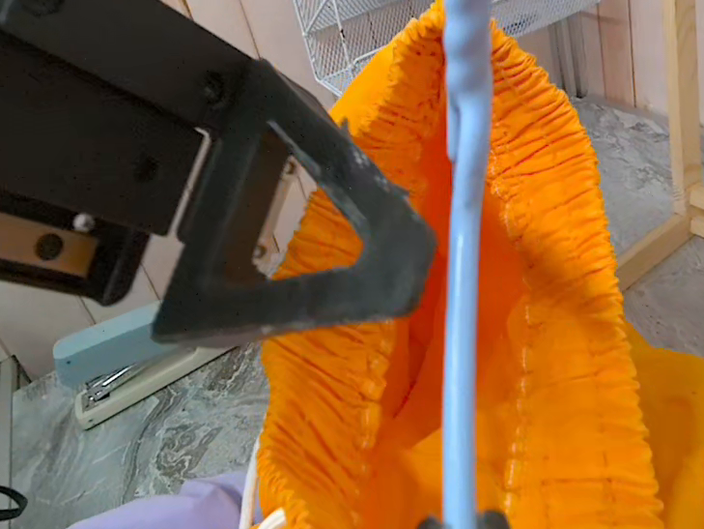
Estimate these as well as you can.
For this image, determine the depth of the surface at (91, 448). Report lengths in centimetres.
58.0 cm

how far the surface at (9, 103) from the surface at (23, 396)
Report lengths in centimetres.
60.7 cm

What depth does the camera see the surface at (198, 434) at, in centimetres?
54.9 cm

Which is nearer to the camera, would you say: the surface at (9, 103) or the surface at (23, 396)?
the surface at (9, 103)

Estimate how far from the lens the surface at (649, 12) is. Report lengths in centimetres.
69.5 cm

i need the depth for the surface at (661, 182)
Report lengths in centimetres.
60.8 cm

